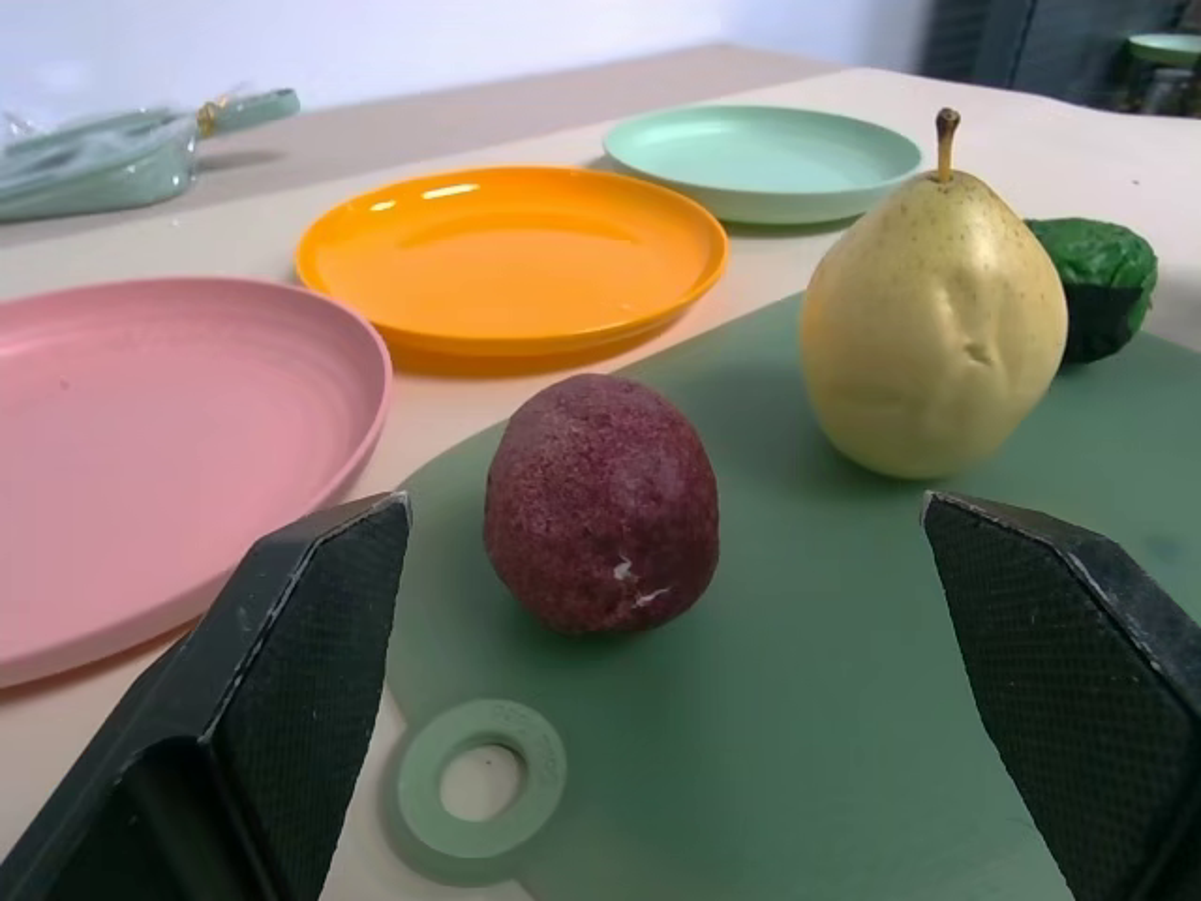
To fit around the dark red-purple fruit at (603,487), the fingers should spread 5.1 cm.
